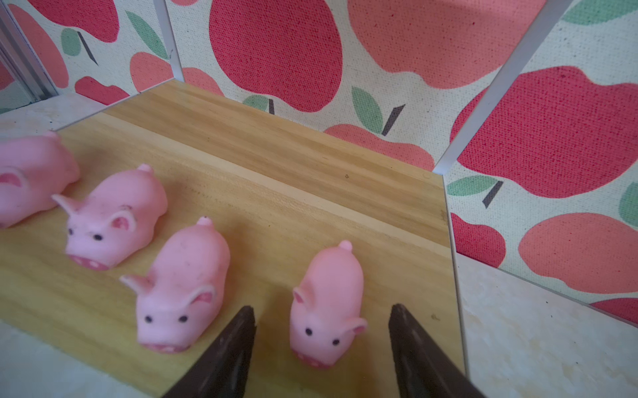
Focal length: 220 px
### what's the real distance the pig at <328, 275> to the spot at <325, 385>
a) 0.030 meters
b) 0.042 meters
b)

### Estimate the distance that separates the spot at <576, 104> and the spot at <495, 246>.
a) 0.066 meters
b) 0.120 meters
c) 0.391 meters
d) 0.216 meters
d)

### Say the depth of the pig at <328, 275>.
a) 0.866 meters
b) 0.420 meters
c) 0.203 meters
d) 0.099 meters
d)

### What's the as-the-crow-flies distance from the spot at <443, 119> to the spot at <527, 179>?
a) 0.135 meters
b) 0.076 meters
a)

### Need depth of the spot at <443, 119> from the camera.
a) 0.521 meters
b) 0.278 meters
b)

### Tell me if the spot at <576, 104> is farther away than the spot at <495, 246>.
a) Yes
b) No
b)

